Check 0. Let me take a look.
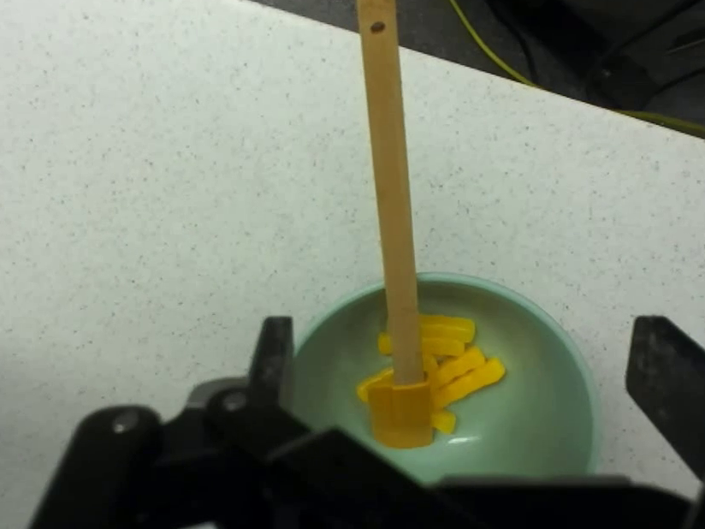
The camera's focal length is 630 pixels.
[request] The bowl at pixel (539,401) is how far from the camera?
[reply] The camera is 0.348 meters from the bowl at pixel (539,401).
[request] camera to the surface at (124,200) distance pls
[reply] That's 0.391 meters.
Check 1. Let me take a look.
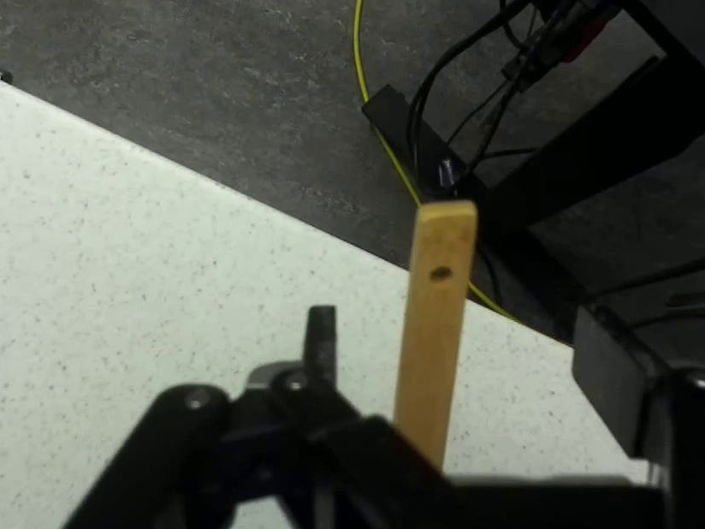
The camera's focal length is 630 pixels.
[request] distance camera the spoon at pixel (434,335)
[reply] Roughly 0.136 meters from the viewpoint.
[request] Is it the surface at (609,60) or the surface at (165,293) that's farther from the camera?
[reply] It would be the surface at (609,60).
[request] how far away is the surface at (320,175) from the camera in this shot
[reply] Close to 1.162 meters.
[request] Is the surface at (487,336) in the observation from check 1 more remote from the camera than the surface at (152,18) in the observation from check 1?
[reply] no
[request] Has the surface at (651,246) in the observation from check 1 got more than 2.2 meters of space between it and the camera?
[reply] no
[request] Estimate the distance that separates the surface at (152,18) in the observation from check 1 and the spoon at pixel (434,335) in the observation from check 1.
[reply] 1.227 meters or so.
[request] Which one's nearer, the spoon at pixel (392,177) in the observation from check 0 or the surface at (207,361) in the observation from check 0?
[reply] The closer one is the spoon at pixel (392,177) in the observation from check 0.
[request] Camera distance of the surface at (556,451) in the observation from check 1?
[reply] About 0.294 meters from the camera.
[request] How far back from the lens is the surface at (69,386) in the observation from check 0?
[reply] It's 0.415 meters away.
